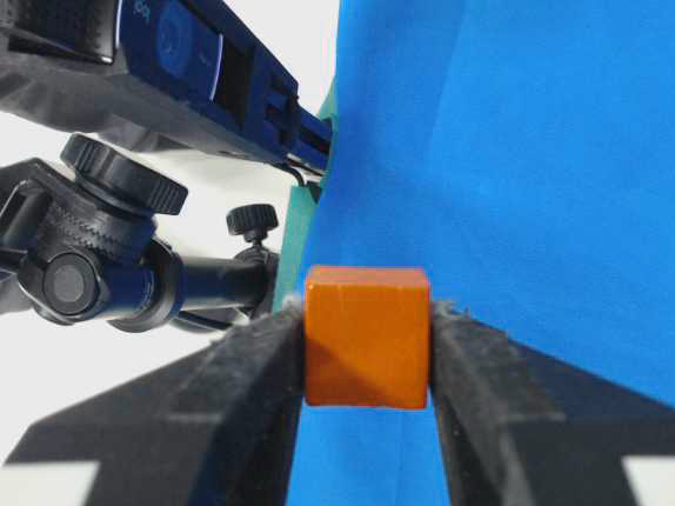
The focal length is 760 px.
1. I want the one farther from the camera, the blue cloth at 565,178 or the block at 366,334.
the blue cloth
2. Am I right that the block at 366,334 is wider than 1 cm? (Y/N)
Y
